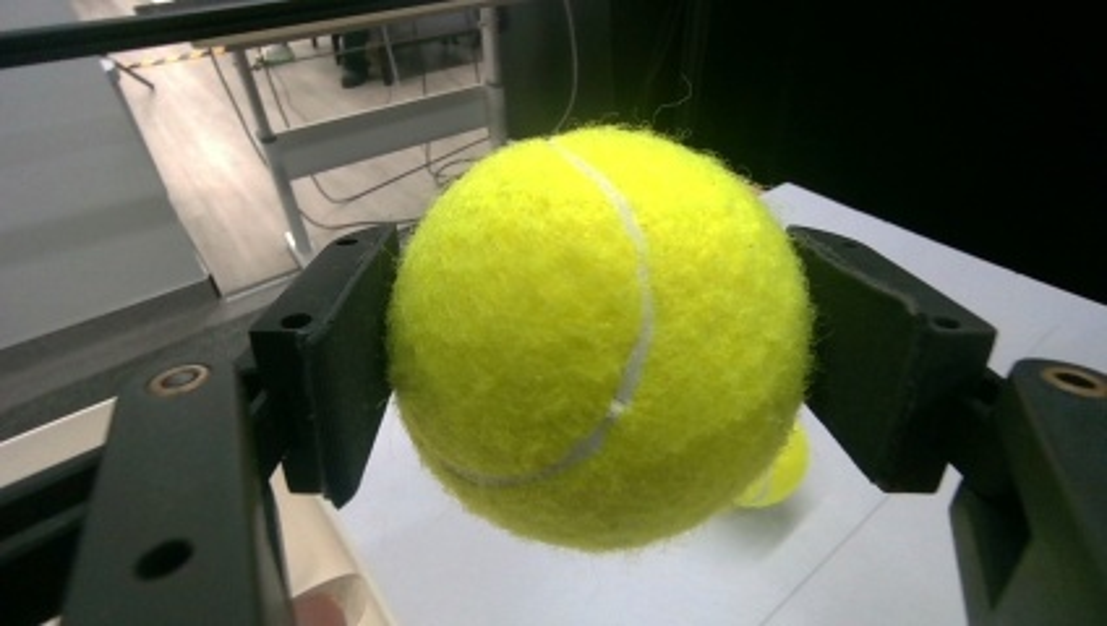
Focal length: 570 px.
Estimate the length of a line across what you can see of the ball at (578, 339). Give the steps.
Physical size ≈ 6.9 cm
Opposite edges: (390, 339), (810, 339)
Size in pixels = 810 - 390 = 420 px
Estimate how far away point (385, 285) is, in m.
0.10
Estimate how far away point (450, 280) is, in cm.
8.5
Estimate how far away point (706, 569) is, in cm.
30.9
